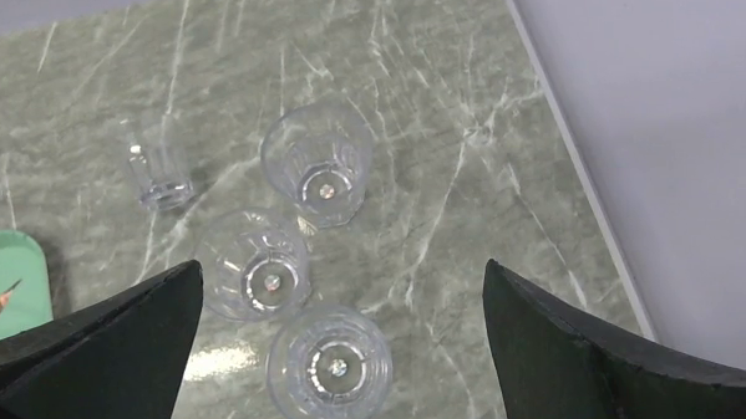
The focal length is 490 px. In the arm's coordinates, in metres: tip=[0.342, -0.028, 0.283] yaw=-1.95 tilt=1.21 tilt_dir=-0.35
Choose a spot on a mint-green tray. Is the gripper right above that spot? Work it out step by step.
Mint-green tray: pixel (11, 255)
Spot straight below the gripper: (373, 345)
Offset right in the image ≈ -0.331 m
Offset up in the image ≈ 0.076 m
Image right, in the arm's axes = (cos(yaw), sin(yaw)) = (cos(-1.95), sin(-1.95)) = (-0.370, -0.929)
Image up, in the arm's axes = (-sin(yaw), cos(yaw)) = (0.929, -0.370)
Move = offset right · image right + offset up · image up = -0.331 · (-0.370, -0.929) + 0.076 · (0.929, -0.370) = (0.193, 0.279) m
Target = tip + move = (0.342, -0.028) + (0.193, 0.279) = (0.535, 0.251) m
Length of the move = √(0.193² + 0.279²) = 0.339 m
Lined up (within 0.02 m)? 0.339 ≥ 0.02, so no
